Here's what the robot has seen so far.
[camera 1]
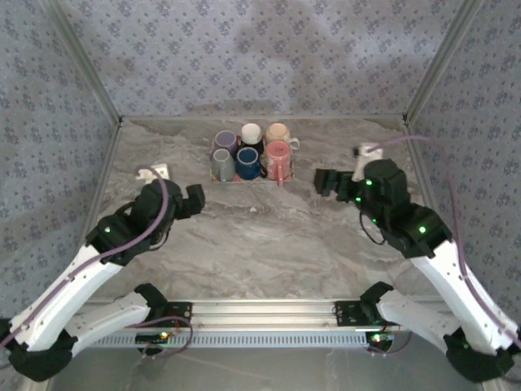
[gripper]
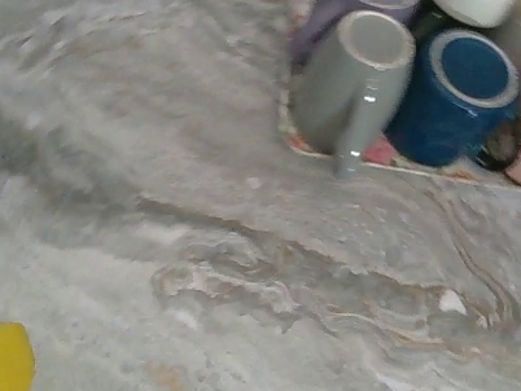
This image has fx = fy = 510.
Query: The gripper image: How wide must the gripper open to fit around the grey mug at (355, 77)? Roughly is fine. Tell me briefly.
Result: Around 8 cm across.
